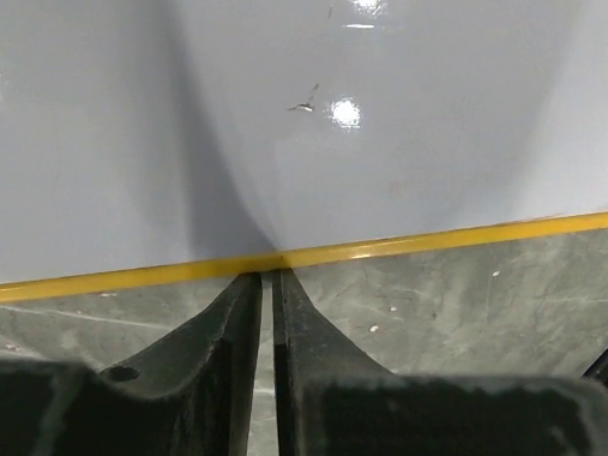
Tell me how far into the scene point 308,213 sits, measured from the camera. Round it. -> ~14 cm.
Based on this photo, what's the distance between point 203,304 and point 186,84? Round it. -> ~7 cm.
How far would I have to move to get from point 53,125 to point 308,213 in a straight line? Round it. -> ~6 cm.
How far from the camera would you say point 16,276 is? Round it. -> ~13 cm.
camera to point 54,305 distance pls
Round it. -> ~14 cm.
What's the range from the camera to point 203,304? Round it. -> ~15 cm.
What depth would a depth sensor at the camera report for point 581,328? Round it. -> ~21 cm.
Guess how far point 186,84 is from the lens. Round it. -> ~10 cm.
